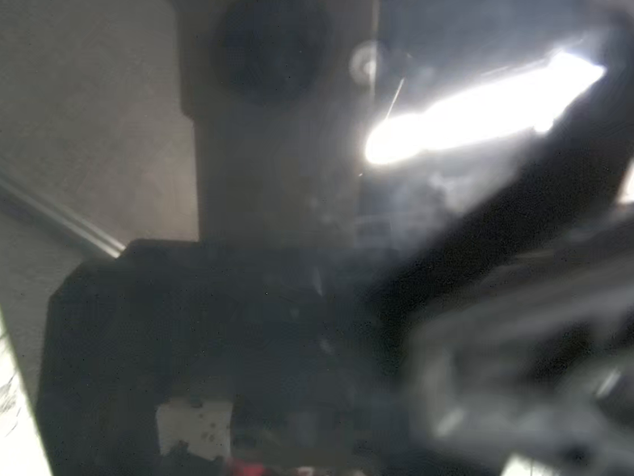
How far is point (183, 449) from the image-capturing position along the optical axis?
6.0 centimetres

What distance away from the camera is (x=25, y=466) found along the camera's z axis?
0.577 feet

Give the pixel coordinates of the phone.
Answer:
[171,121]

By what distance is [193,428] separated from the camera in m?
0.059

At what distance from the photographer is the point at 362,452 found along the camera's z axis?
63mm
